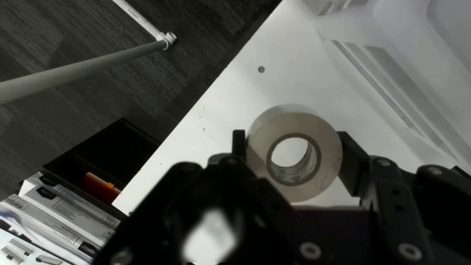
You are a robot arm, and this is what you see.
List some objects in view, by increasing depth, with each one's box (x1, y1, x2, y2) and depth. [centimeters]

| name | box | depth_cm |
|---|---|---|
| white plastic bin | [304, 0, 471, 171] | 14.5 |
| white metal pole | [0, 39, 174, 105] | 45.4 |
| white cardboard box | [0, 216, 89, 265] | 67.5 |
| white cardboard box | [0, 195, 100, 261] | 68.3 |
| orange plastic object | [81, 172, 121, 205] | 91.3 |
| black open box | [42, 119, 160, 220] | 102.8 |
| white metal pole | [112, 0, 166, 40] | 105.1 |

